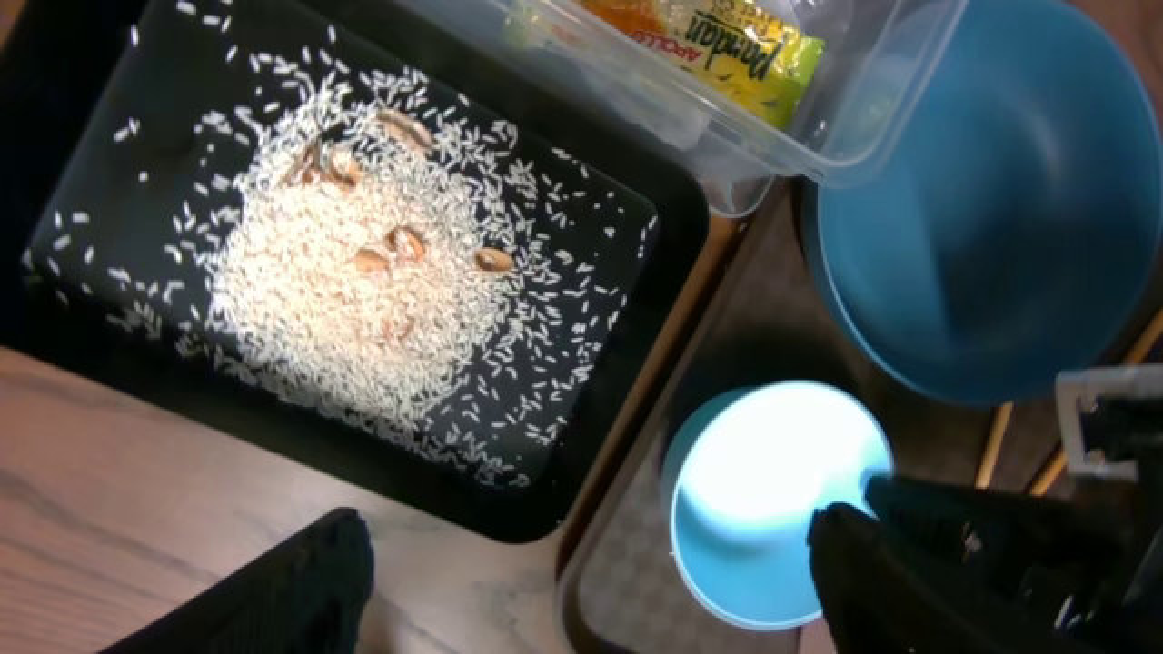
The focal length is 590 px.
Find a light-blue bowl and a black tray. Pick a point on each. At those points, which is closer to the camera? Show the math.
Light-blue bowl: at (776, 453), depth ≈ 32.5 cm
Black tray: at (506, 515), depth ≈ 29.5 cm
Compare the depths: 29.5 < 32.5
Closer: black tray
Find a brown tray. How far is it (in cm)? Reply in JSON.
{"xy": [769, 338], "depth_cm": 32.4}
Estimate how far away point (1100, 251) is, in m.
0.319
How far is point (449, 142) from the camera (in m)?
0.281
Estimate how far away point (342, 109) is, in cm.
27.0
